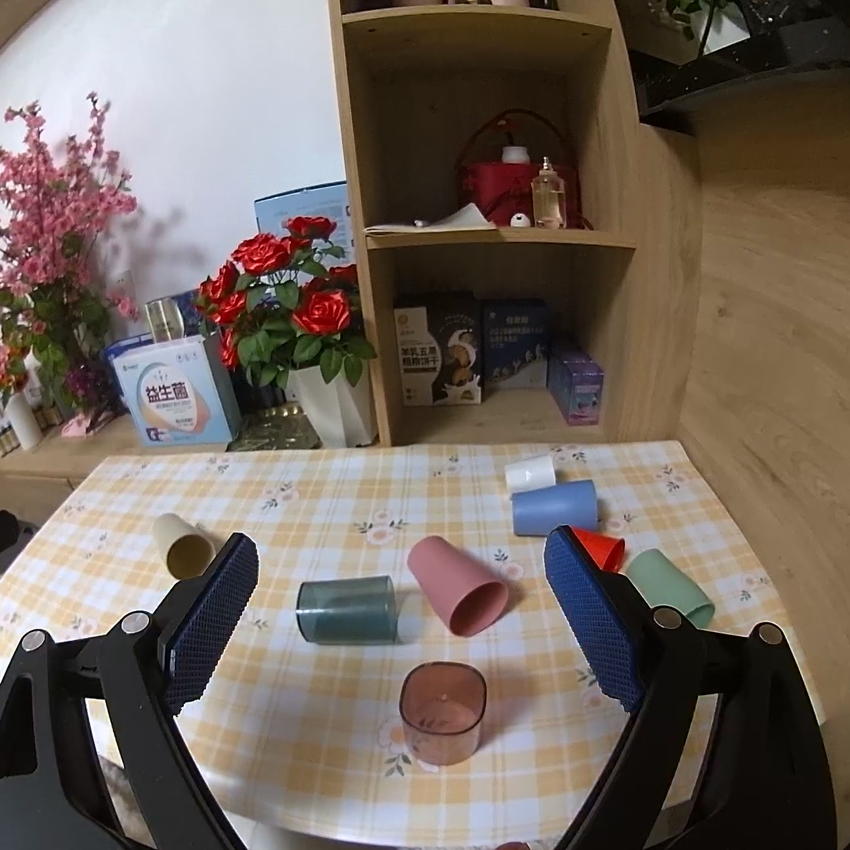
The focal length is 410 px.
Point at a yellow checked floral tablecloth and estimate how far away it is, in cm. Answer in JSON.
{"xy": [339, 496], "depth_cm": 60.3}
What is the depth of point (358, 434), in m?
0.73
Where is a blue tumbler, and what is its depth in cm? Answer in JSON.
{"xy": [556, 507], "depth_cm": 45.3}
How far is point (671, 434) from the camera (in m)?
0.63
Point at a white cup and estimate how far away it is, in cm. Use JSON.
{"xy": [531, 474], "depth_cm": 52.3}
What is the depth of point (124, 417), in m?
1.06
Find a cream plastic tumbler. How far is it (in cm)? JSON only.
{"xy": [183, 545], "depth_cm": 47.3}
